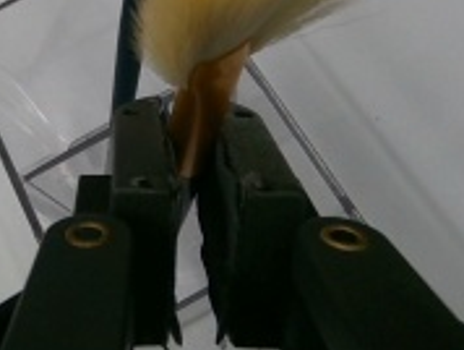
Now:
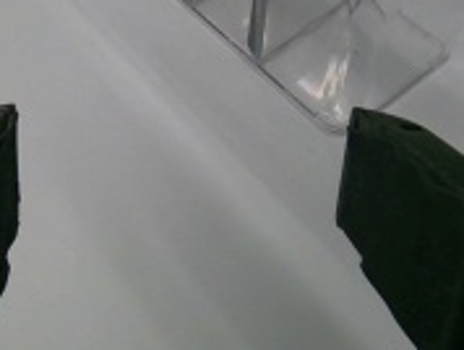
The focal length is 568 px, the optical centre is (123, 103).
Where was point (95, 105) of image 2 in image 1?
out of view
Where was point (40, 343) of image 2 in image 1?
out of view
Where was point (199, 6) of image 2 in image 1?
hidden
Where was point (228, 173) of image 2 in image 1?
out of view
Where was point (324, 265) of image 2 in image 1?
out of view
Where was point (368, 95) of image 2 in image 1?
out of view
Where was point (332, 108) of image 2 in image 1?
out of view
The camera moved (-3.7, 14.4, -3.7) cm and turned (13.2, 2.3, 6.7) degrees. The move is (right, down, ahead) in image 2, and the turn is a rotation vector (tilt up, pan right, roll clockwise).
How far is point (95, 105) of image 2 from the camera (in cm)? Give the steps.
Same point in image 1: out of view, so can't triangulate
Estimated depth: about 22.2 cm
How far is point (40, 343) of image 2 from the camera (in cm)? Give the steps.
Same point in image 1: out of view, so can't triangulate
Estimated depth: about 17.6 cm
